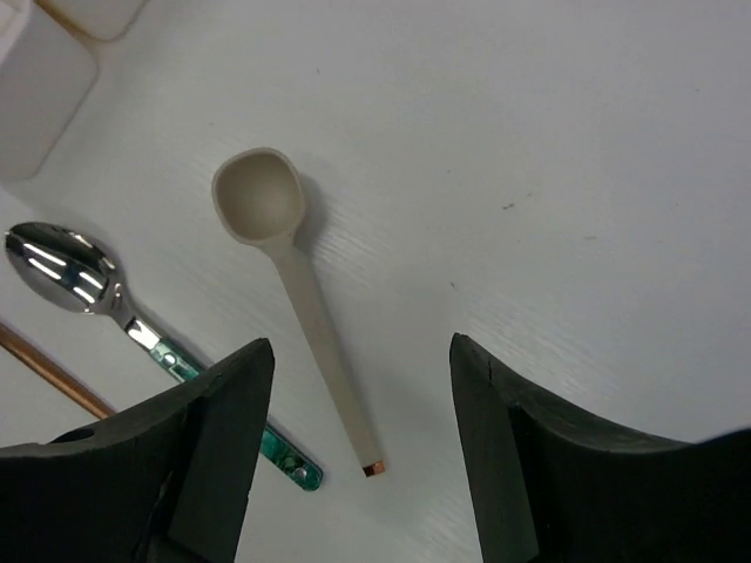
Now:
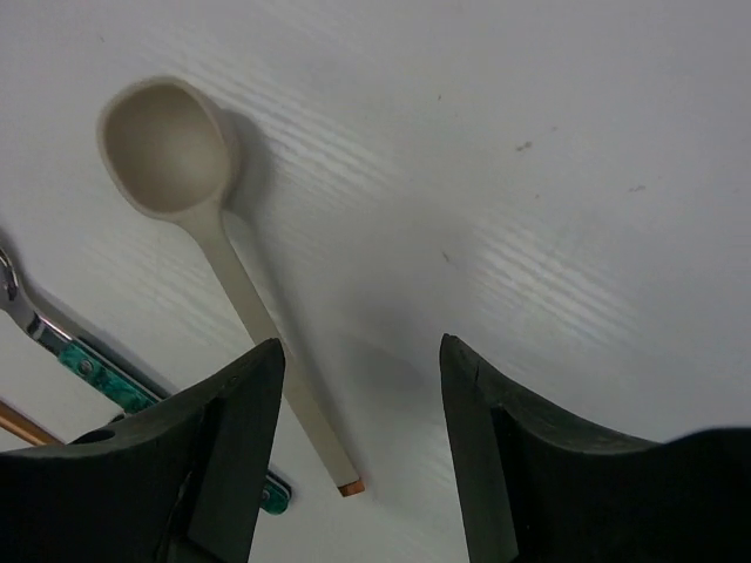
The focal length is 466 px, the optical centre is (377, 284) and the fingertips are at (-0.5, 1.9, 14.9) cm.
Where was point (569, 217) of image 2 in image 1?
[543, 258]
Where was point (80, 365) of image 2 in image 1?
[164, 358]
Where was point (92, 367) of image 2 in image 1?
[173, 360]
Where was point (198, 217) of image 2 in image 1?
[277, 244]
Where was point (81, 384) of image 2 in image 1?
[164, 372]
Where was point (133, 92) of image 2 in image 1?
[241, 157]
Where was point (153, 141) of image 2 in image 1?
[250, 191]
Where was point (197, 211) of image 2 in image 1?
[276, 240]
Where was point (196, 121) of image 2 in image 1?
[281, 179]
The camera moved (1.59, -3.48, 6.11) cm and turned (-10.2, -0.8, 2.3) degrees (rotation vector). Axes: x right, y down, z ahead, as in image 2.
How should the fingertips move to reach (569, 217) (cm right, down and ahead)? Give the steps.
Match in image 1: (543, 258)
Lens distortion: small
Corrected for the turn = (543, 258) rotated by (10.2, 0.8, -2.3) degrees = (552, 166)
Shift in y = 166 − 217 = -51 px
Pixels from centre = 166 − 284 = -118 px
Depth = (focal length × move down − pixels from centre × move ahead) ÷ shift = (466 × (-3.48) − (-118) × 6.11) ÷ (-51) = (-1621.68 − (-720.98)) ÷ (-51) = -900.7 ÷ (-51) = 17.7 cm
Right of the camera = (x − centre x) × depth ÷ focal length = (569 − 377) × 17.7 ÷ 466 = 7.3 cm
Down from the camera = (y − centre y) × depth ÷ focal length = (217 − 284) × 17.7 ÷ 466 = -2.5 cm
Offset = (right, down, depth) − fingertips = (7.3, -2.5, 17.7) − (-0.5, 1.9, 14.9) = (7.8, -4.4, 2.8) cm
Between the fingers? no
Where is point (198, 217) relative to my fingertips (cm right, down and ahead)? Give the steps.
Match in image 1: (277, 244)
Lens distortion: small
Corrected for the turn = (277, 244) rotated by (10.2, 0.8, -2.3) degrees = (278, 163)
Shift in x = 278 − 198 = 80 px
Pixels from centre = 278 − 377 = -99 px
Depth = (focal length × move right − pixels from centre × move ahead) ÷ shift = (466 × 1.59 − (-99) × 6.11) ÷ 80 = (740.94 − (-604.89)) ÷ 80 = 1345.83 ÷ 80 = 16.8 cm
Right of the camera = (x − centre x) × depth ÷ focal length = (198 − 377) × 16.8 ÷ 466 = -6.5 cm
Down from the camera = (y − centre y) × depth ÷ focal length = (217 − 284) × 16.8 ÷ 466 = -2.4 cm
Offset = (right, down, depth) − fingertips = (-6.5, -2.4, 16.8) − (-0.5, 1.9, 14.9) = (-6.0, -4.3, 1.9) cm
Between the fingers? no
